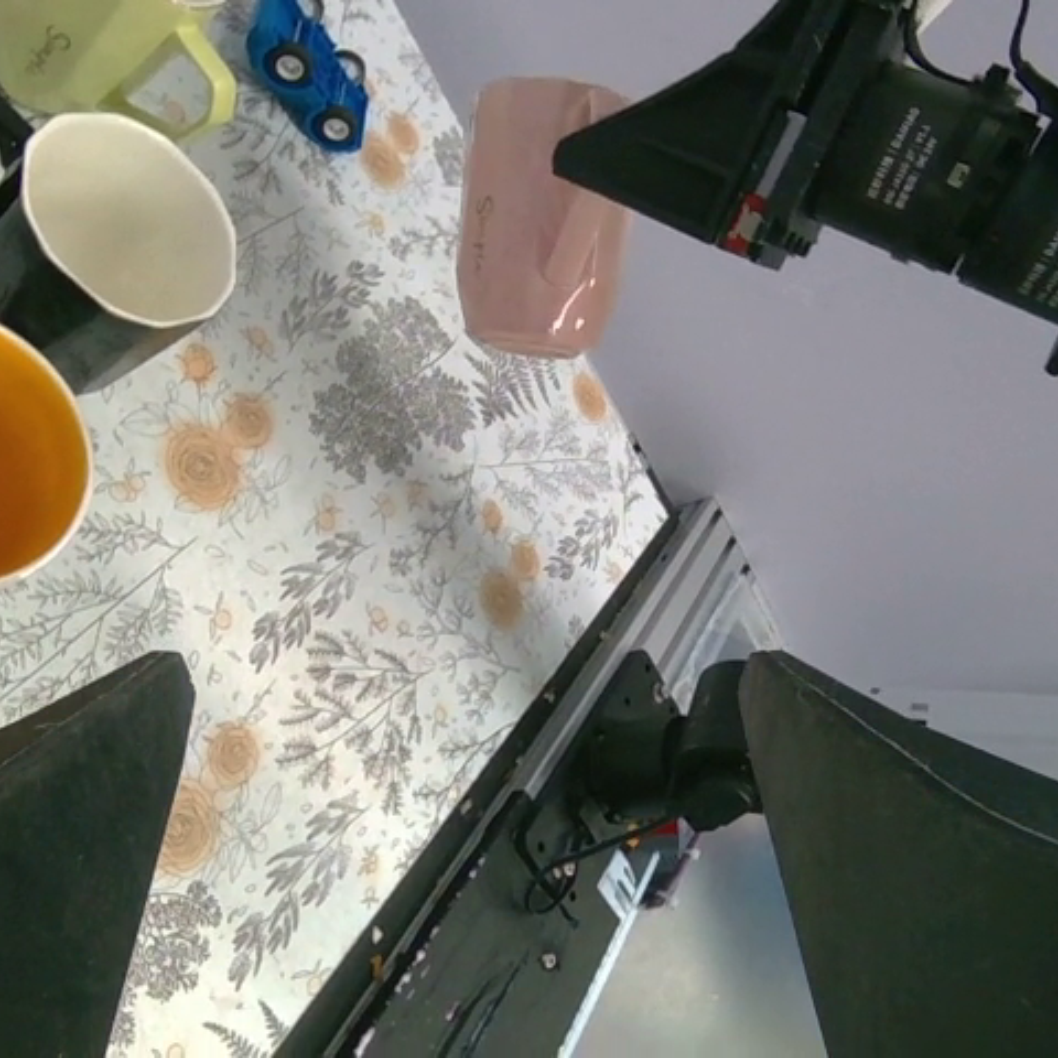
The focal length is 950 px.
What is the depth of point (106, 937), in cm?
11.4
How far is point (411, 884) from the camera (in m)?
0.506
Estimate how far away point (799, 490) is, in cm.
81.8
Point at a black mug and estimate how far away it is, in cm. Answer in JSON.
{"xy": [126, 263], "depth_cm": 36.6}
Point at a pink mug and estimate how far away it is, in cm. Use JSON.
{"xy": [541, 232], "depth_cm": 39.2}
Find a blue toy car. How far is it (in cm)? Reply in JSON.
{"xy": [307, 71], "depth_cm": 54.8}
